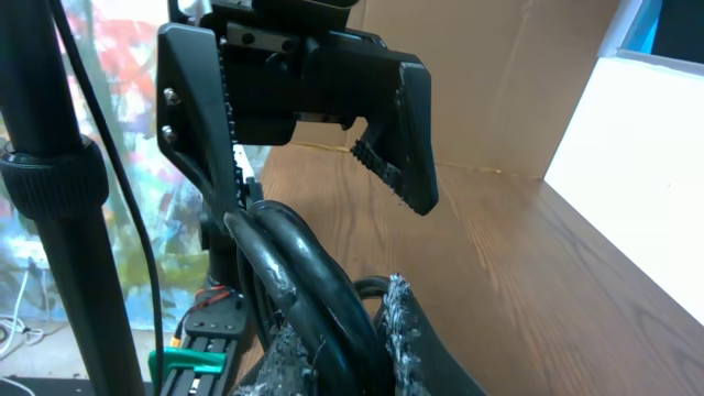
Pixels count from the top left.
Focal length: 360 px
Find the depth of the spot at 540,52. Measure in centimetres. about 88.9 centimetres
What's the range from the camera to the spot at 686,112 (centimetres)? about 67.5 centimetres
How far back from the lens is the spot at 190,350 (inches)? about 15.7 inches
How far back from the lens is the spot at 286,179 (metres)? about 0.837 metres
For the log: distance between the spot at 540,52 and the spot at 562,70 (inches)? about 3.3 inches
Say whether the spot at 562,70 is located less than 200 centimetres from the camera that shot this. yep
